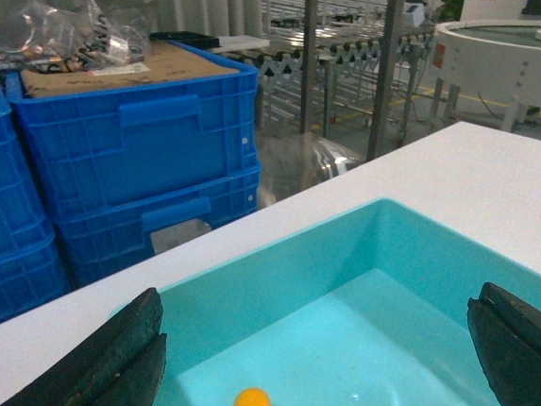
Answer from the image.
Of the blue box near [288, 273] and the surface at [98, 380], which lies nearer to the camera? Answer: The surface at [98, 380]
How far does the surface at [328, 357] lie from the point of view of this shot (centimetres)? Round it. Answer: 36 centimetres
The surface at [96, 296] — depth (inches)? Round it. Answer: 18 inches
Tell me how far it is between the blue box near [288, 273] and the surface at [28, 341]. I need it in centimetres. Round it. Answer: 28 centimetres
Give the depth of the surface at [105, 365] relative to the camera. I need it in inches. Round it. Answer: 3 inches
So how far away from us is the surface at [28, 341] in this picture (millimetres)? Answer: 402 millimetres
